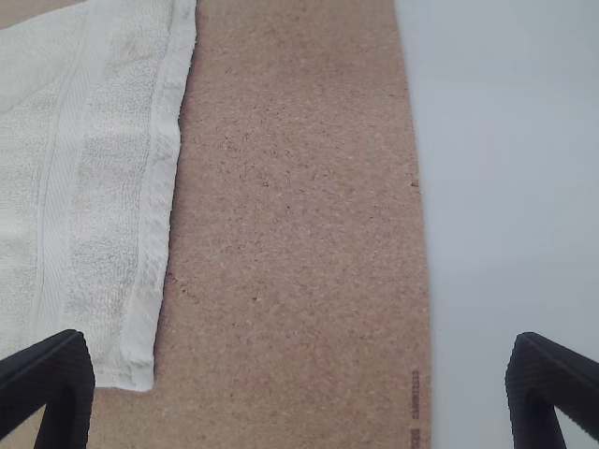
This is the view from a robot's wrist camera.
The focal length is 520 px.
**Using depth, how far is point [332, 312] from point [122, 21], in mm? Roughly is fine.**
241 millimetres

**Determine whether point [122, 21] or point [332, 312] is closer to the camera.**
point [332, 312]

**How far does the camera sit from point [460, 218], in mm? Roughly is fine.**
256 millimetres

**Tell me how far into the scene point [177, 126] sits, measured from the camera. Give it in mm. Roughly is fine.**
277 millimetres

